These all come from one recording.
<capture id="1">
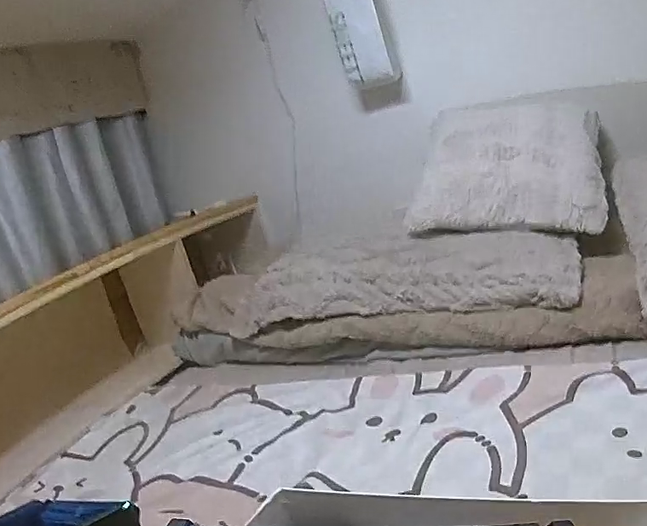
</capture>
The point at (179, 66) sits 1.48 m from the camera.
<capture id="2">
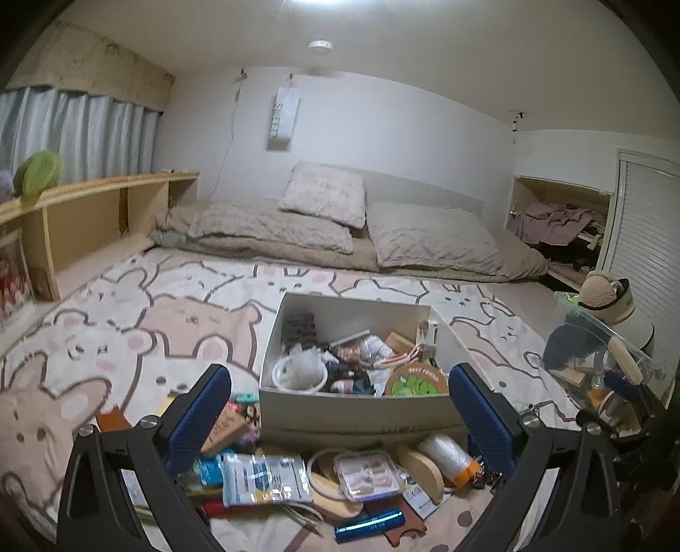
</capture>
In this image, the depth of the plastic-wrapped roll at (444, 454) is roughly 0.26 m.
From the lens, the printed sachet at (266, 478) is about 0.22 m away.
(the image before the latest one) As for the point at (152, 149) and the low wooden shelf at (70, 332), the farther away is the point at (152, 149).
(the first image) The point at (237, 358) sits 1.06 m from the camera.
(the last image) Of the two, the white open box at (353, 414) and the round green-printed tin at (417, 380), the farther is the round green-printed tin.
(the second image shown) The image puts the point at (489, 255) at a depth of 1.09 m.
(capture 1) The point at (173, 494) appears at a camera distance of 0.66 m.
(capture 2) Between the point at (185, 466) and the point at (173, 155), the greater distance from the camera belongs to the point at (173, 155).
